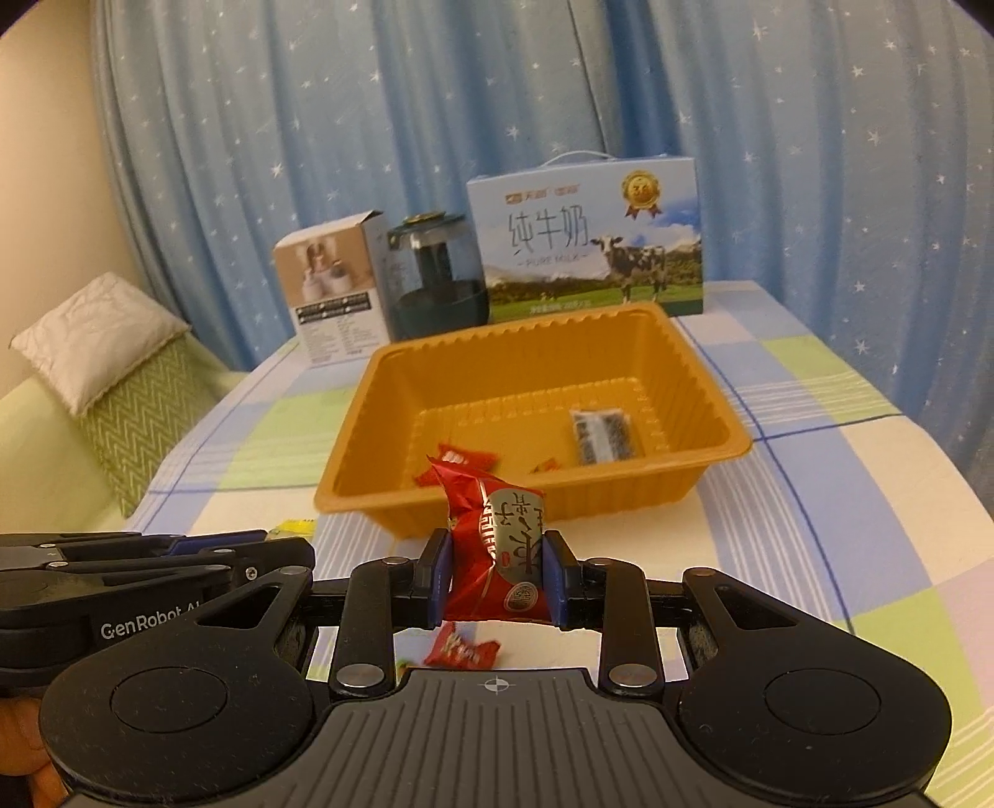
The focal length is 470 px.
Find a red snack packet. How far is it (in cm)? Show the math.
Position in the image: (495, 520)
Edges: (486, 472), (493, 619)
Size in pixels = √((493 − 486)² + (619 − 472)²) = 147 px
Real size ≈ 4.4 cm
Depth = focal length × real size ÷ size in pixels = 470 × 4.4 ÷ 147 = 14.1 cm
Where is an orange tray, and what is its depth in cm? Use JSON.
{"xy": [502, 388], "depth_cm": 43.9}
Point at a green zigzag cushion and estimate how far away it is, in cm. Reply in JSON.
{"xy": [143, 416], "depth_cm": 94.8}
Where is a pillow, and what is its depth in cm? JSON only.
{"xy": [112, 315], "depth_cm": 90.9}
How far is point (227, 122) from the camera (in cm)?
84.6
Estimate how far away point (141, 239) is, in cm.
109.3
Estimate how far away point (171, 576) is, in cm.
9.7
